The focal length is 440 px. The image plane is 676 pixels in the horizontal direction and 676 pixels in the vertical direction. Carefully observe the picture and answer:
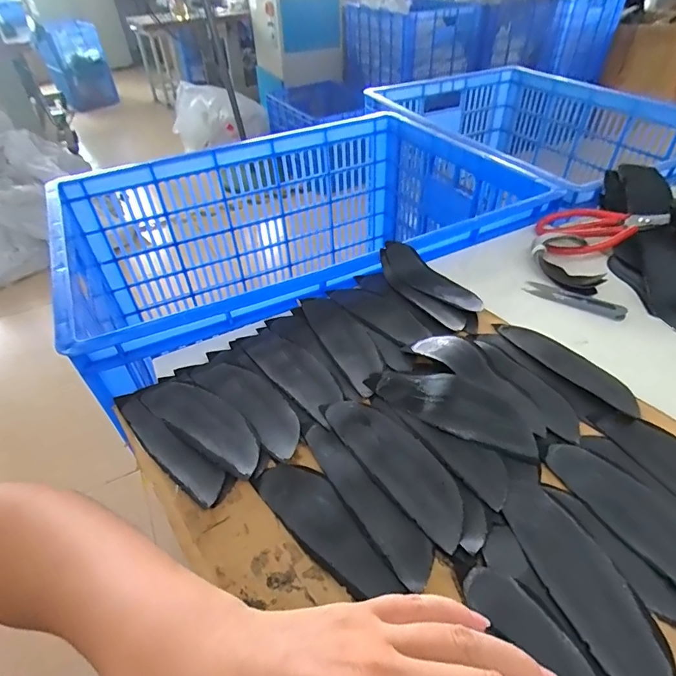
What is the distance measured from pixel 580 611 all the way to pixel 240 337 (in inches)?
14.05

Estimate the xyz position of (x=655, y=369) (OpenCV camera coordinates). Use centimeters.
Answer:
(30.2, 3.0, 41.7)

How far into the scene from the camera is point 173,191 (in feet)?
2.695

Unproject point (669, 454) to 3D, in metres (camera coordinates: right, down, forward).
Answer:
(0.248, 0.087, 0.328)

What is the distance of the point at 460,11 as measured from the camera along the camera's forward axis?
2.197 metres

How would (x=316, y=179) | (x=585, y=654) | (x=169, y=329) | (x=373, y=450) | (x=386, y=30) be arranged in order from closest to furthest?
1. (x=585, y=654)
2. (x=373, y=450)
3. (x=169, y=329)
4. (x=316, y=179)
5. (x=386, y=30)

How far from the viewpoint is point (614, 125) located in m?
0.986

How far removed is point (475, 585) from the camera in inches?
10.64

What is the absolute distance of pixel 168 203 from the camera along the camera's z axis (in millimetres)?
844

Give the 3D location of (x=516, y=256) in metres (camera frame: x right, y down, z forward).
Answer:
(0.220, -0.101, 0.542)

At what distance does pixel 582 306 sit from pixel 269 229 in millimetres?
642

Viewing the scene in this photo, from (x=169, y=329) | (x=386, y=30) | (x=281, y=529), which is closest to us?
(x=281, y=529)

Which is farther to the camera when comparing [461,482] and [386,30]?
[386,30]

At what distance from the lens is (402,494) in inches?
12.47

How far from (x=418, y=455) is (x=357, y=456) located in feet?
0.155

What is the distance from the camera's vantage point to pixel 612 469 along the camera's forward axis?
0.322 m

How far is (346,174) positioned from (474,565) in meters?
0.850

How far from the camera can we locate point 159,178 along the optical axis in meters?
0.777

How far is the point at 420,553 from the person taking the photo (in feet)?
0.950

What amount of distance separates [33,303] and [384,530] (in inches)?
81.24

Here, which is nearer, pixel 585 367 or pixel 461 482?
pixel 461 482

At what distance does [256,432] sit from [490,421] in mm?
189

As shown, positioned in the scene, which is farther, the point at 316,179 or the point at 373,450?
the point at 316,179
